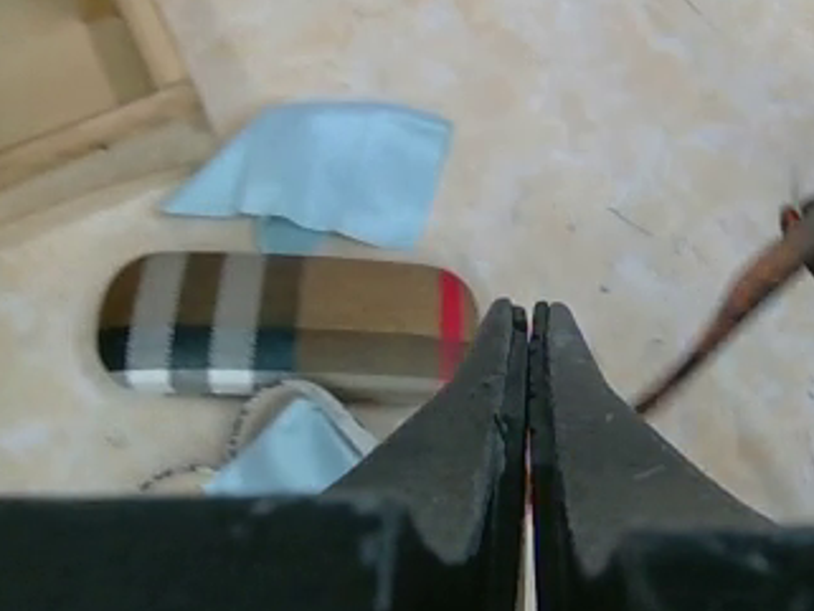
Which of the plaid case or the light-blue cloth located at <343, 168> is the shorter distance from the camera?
plaid case
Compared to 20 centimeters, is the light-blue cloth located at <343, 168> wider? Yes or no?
No
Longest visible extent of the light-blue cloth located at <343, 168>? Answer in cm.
11.4
